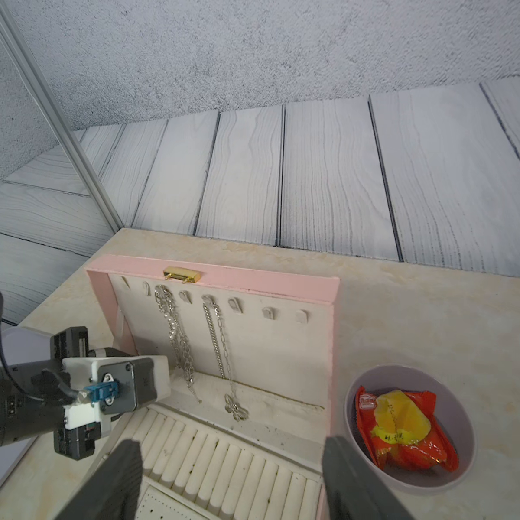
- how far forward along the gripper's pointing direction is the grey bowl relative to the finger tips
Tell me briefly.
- I'd say 0.182 metres.
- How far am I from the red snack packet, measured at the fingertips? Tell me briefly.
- Estimated at 0.281 metres.
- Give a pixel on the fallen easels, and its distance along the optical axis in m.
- I don't see any fallen easels in this image.
